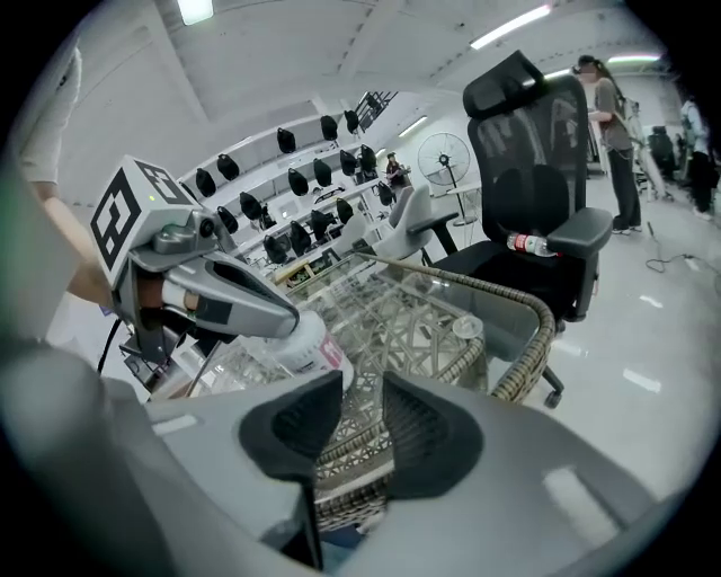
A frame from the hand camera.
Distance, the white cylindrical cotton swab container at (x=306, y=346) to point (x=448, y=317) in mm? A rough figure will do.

165 millimeters

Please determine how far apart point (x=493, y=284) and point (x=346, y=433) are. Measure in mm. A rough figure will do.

228 millimeters

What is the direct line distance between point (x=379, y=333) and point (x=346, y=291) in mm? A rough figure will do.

199 millimeters

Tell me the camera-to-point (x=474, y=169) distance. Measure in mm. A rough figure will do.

3392 millimeters

